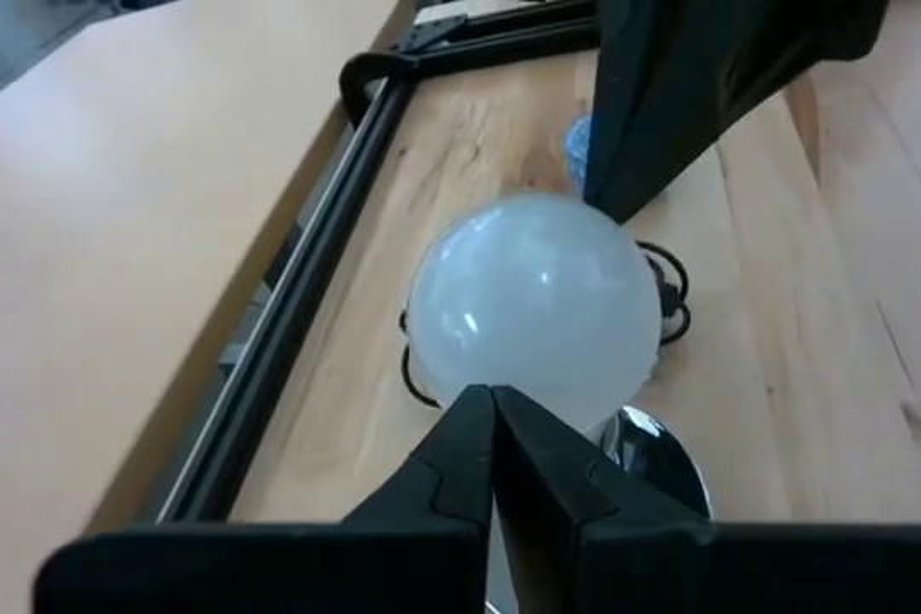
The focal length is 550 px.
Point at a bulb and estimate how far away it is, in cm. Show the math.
Position in the image: (536, 307)
Opposite edges: (414, 282), (659, 334)
Size in the image = sqrt((659 - 414)^2 + (334 - 282)^2) = 250 px
Real size ≈ 6.0 cm
Depth = focal length * real size / size in the image = 550 * 6.0 / 250 = 13.2 cm
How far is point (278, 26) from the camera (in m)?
0.726
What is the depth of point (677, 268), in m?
0.286
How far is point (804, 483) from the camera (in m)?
0.206
